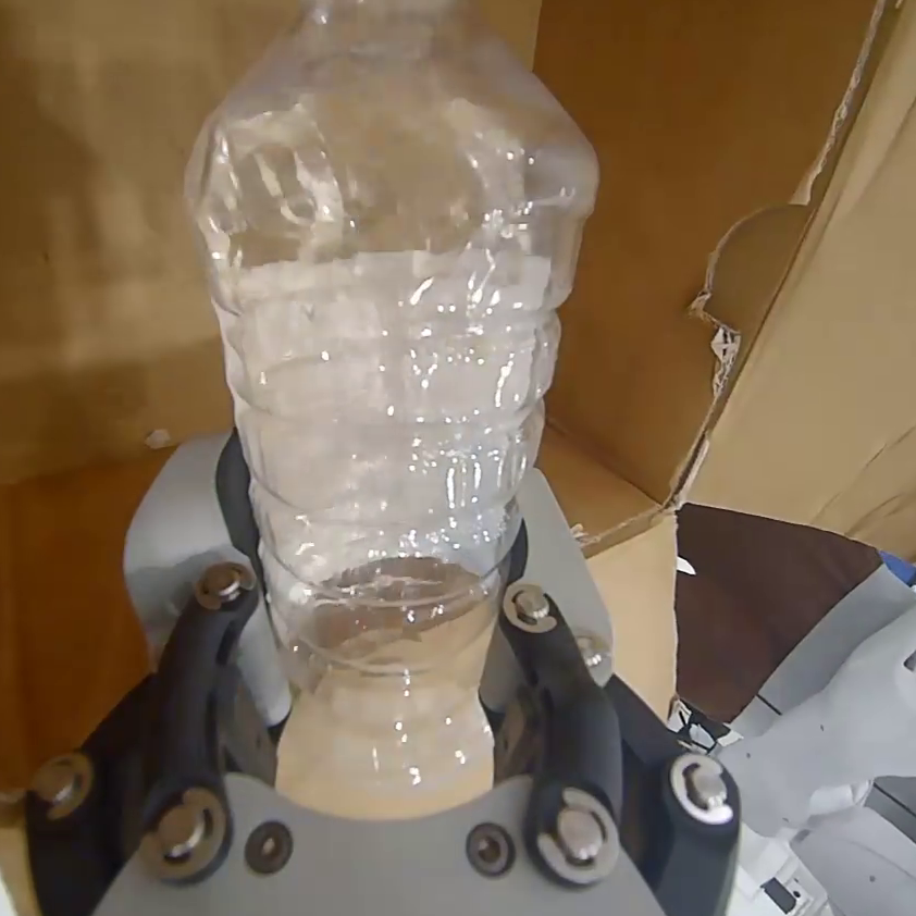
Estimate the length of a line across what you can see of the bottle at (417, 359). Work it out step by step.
True size ≈ 6.0 cm
Endpoints: (220, 325), (549, 382)
Apparent size = sqrt((549 - 220)^2 + (382 - 325)^2) = 334 px
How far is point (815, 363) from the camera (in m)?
0.21
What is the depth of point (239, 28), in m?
0.19
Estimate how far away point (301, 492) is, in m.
0.10
